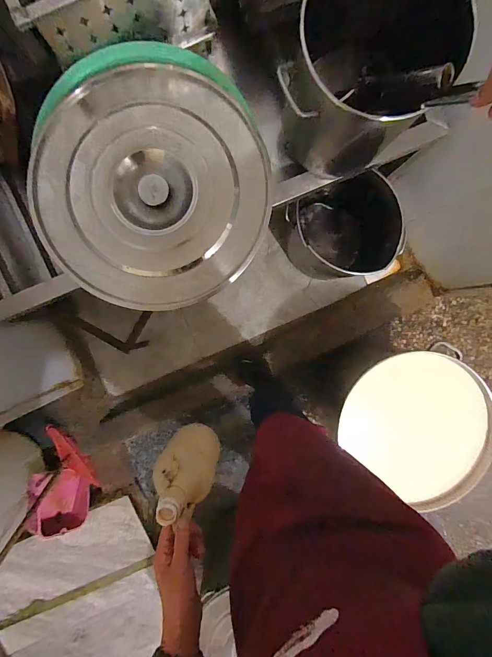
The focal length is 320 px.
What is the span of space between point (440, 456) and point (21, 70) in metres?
1.559

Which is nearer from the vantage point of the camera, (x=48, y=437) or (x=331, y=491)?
(x=331, y=491)

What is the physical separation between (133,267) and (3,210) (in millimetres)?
457

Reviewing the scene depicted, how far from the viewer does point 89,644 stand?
55.34 inches

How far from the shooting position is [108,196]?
0.677 m

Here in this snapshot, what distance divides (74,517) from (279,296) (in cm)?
123.9

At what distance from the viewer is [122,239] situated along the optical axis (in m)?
0.689

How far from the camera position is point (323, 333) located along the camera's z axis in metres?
1.416

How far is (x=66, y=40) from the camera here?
635mm

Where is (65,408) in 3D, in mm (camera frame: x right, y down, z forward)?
(-750, 331, 1327)

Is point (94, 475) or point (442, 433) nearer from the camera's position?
point (442, 433)

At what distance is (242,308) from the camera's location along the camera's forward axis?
137.0cm

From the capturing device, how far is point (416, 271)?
134.0 centimetres

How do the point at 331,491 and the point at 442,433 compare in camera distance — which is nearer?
the point at 331,491

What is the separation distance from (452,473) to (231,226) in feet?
3.373

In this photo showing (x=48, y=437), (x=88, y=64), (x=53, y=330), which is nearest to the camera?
(x=88, y=64)

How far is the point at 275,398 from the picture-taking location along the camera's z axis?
1.469 meters

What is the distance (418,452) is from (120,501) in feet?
3.945

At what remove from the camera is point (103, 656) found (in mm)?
1406

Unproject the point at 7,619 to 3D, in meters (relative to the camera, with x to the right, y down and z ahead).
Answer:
(-0.966, 1.176, 1.295)

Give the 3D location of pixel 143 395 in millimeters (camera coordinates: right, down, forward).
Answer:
(-455, 295, 1417)

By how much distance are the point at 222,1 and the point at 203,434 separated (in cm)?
98.8

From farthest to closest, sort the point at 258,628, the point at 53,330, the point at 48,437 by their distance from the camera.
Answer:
the point at 48,437
the point at 53,330
the point at 258,628
